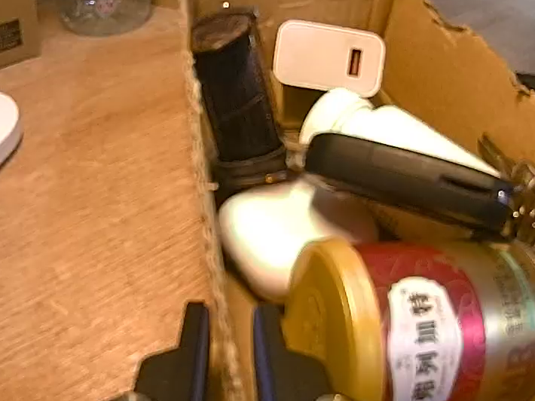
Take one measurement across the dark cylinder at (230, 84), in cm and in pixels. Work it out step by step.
Physical size ≈ 6.0 cm
Edges: (214, 14), (254, 187)
Size in the image = √((254 - 214)² + (187 - 14)²) = 178 px
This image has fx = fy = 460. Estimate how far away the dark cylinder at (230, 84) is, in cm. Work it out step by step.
Depth = focal length · physical size / size in the image = 460 · 6.0 / 178 = 15.5 cm
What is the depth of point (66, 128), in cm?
21.3
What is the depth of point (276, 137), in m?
0.151
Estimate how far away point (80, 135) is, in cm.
21.0
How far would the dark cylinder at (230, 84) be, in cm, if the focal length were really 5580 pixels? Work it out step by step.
Depth = focal length · physical size / size in the image = 5580 · 6.0 / 178 = 188.1 cm
